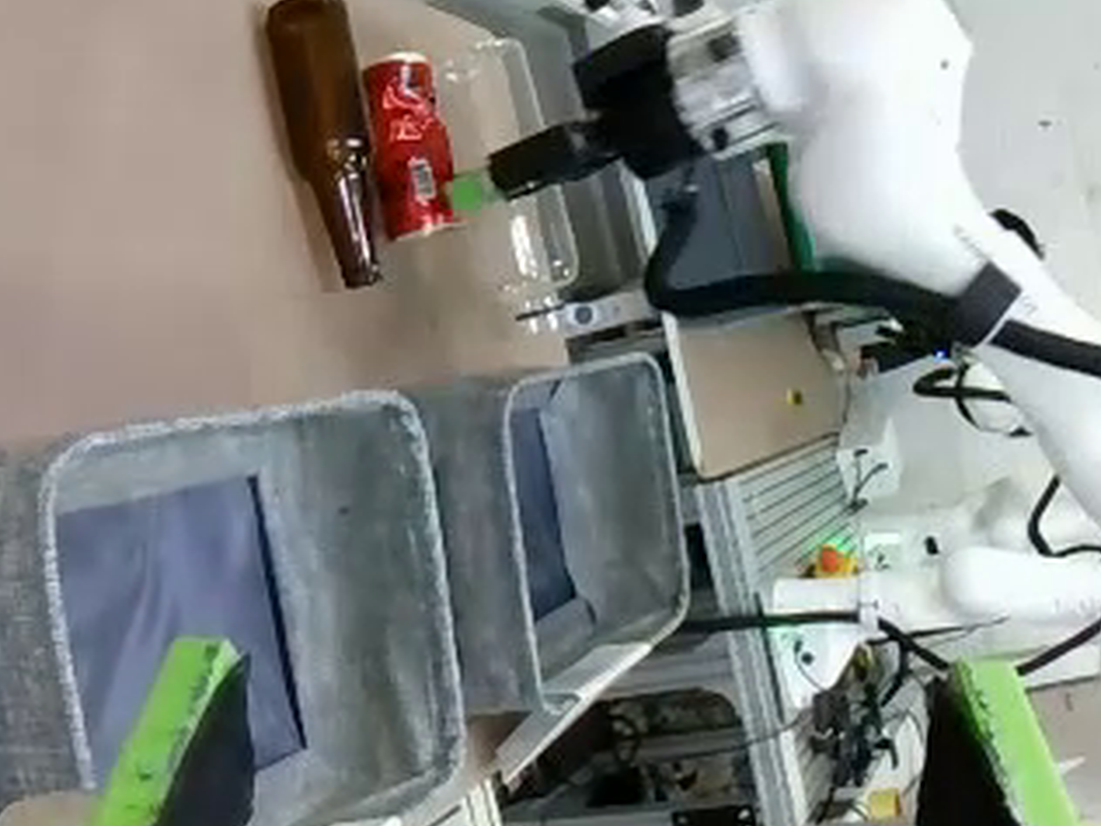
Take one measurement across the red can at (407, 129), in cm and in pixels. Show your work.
Real span ≈ 13.2 cm
Edge pixels: (395, 54), (424, 232)
Apparent span = √((424 − 395)² + (232 − 54)²) = 180 px
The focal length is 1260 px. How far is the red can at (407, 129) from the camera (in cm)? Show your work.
Depth = focal length × real span ÷ apparent span = 1260 × 13.2 ÷ 180 = 92.4 cm
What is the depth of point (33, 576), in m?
0.434
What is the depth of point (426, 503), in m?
0.687
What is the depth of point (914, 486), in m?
2.932
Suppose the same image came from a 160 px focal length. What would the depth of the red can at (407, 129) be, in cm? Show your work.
Depth = focal length × real span ÷ apparent span = 160 × 13.2 ÷ 180 = 11.7 cm
